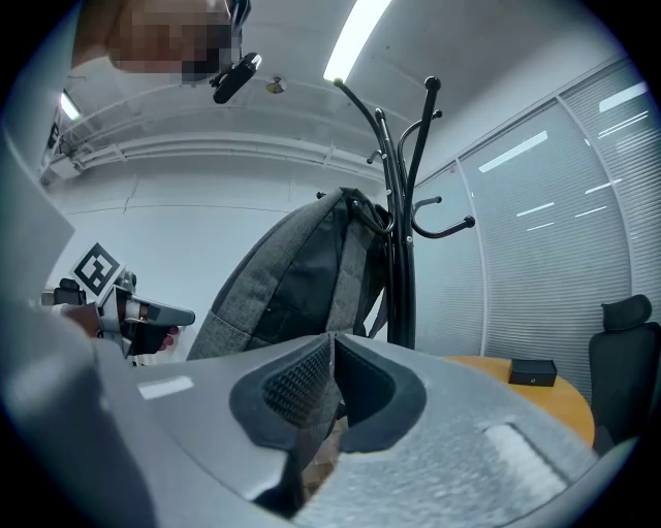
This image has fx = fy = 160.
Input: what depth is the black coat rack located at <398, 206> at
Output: 26.5 cm
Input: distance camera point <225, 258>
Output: 151.6 cm
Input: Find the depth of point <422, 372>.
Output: 5.4 cm
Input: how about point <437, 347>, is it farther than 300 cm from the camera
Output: no
